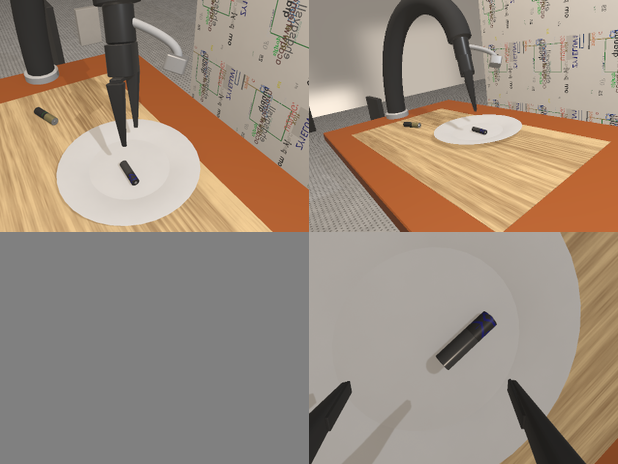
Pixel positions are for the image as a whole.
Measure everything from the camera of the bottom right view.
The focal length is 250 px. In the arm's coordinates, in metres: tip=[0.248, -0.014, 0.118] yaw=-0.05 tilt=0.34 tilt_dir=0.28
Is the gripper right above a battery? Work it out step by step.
Battery: at (466, 340)
Spot straight below the gripper: (410, 348)
Error right in the image ≈ 0.039 m
Error up in the image ≈ 0.007 m
Image right, in the arm's axes = (cos(yaw), sin(yaw)) = (cos(-0.05), sin(-0.05)) = (0.999, -0.050)
Image up, in the arm's axes = (-sin(yaw), cos(yaw)) = (0.050, 0.999)
Move = error right · image right + error up · image up = 0.039 · (0.999, -0.050) + 0.007 · (0.050, 0.999) = (0.039, 0.005) m
Target = tip + move = (0.248, -0.014) + (0.039, 0.005) = (0.287, -0.009) m
Distance to move = √(0.039² + 0.005²) = 0.039 m
Lined up (within 0.02 m)? 0.039 ≥ 0.02, so no
